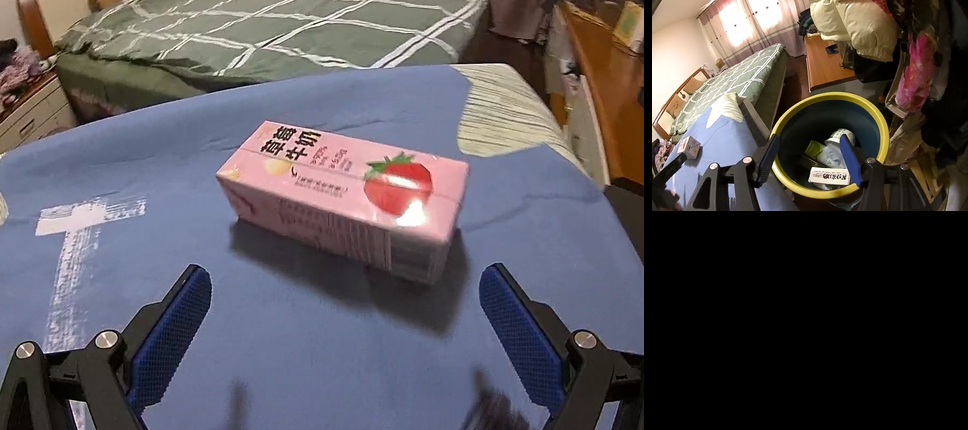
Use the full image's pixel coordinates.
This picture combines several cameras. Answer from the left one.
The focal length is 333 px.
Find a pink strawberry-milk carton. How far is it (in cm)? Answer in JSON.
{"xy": [345, 201], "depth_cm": 14.5}
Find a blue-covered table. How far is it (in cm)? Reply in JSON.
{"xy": [290, 390], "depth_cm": 12.3}
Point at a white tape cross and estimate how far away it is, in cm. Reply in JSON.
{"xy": [75, 228], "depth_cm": 19.0}
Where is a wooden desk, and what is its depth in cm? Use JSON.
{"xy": [619, 109], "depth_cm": 60.0}
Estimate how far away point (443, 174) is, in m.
0.146
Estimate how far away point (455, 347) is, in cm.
13.2
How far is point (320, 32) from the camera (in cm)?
89.4
